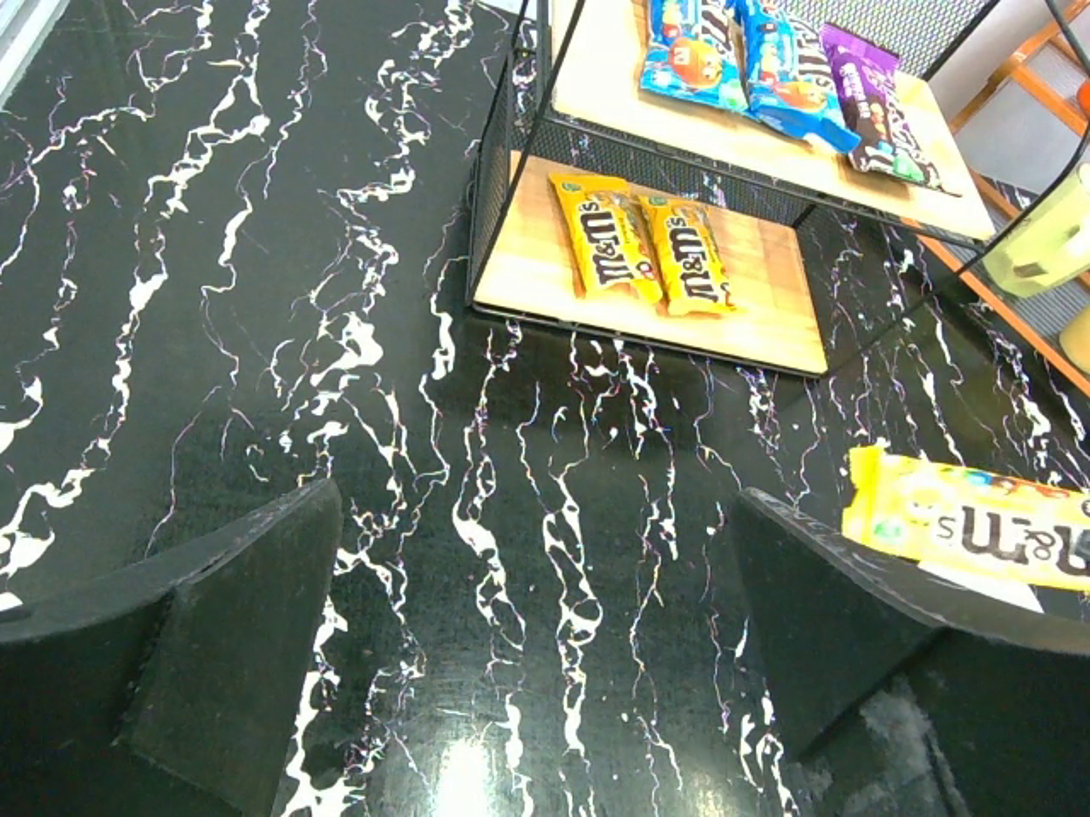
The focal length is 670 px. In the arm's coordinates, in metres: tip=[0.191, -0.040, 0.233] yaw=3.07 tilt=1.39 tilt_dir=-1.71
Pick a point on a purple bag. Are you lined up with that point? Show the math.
Purple bag: pixel (864, 68)
Spot straight below the gripper: (401, 659)
Gap right in the picture ~ 0.218 m
Gap up in the picture ~ 0.326 m
Picture right, in the arm's axes = (cos(yaw), sin(yaw)) = (cos(3.07), sin(3.07)) = (-0.997, 0.072)
Picture up, in the arm's axes = (-sin(yaw), cos(yaw)) = (-0.072, -0.997)
Move = gap right * picture right + gap up * picture up = 0.218 * (-0.997, 0.072) + 0.326 * (-0.072, -0.997) = (-0.241, -0.309) m
Target = tip + move = (0.191, -0.040) + (-0.241, -0.309) = (-0.050, -0.349) m
Distance to move = sqrt((-0.241)**2 + (-0.309)**2) = 0.392 m
Lined up (within 0.02 m)? 0.392 >= 0.02, so no
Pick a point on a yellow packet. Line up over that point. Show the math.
Yellow packet: pixel (596, 203)
Spot straight below the gripper: (401, 659)
Gap right in the picture ~ 0.104 m
Gap up in the picture ~ 0.325 m
Picture right, in the arm's axes = (cos(yaw), sin(yaw)) = (cos(3.07), sin(3.07)) = (-0.997, 0.072)
Picture up, in the arm's axes = (-sin(yaw), cos(yaw)) = (-0.072, -0.997)
Move = gap right * picture right + gap up * picture up = 0.104 * (-0.997, 0.072) + 0.325 * (-0.072, -0.997) = (-0.127, -0.317) m
Target = tip + move = (0.191, -0.040) + (-0.127, -0.317) = (0.064, -0.357) m
Distance to move = sqrt((-0.127)**2 + (-0.317)**2) = 0.341 m
Lined up before the move (within 0.02 m)? 0.341 >= 0.02, so no
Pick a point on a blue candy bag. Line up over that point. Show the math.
Blue candy bag: pixel (690, 63)
Spot straight below the gripper: (401, 659)
Gap right in the picture ~ 0.095 m
Gap up in the picture ~ 0.275 m
Picture right, in the arm's axes = (cos(yaw), sin(yaw)) = (cos(3.07), sin(3.07)) = (-0.997, 0.072)
Picture up, in the arm's axes = (-sin(yaw), cos(yaw)) = (-0.072, -0.997)
Move = gap right * picture right + gap up * picture up = 0.095 * (-0.997, 0.072) + 0.275 * (-0.072, -0.997) = (-0.115, -0.267) m
Target = tip + move = (0.191, -0.040) + (-0.115, -0.267) = (0.076, -0.307) m
Distance to move = sqrt((-0.115)**2 + (-0.267)**2) = 0.291 m
Lined up before the move (within 0.02 m)? 0.291 >= 0.02, so no
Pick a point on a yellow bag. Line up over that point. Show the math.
Yellow bag: pixel (690, 262)
Spot straight below the gripper: (401, 659)
Gap right in the picture ~ 0.175 m
Gap up in the picture ~ 0.284 m
Picture right, in the arm's axes = (cos(yaw), sin(yaw)) = (cos(3.07), sin(3.07)) = (-0.997, 0.072)
Picture up, in the arm's axes = (-sin(yaw), cos(yaw)) = (-0.072, -0.997)
Move = gap right * picture right + gap up * picture up = 0.175 * (-0.997, 0.072) + 0.284 * (-0.072, -0.997) = (-0.195, -0.271) m
Target = tip + move = (0.191, -0.040) + (-0.195, -0.271) = (-0.004, -0.311) m
Distance to move = sqrt((-0.195)**2 + (-0.271)**2) = 0.334 m
Lined up before the move (within 0.02 m)? 0.334 >= 0.02, so no
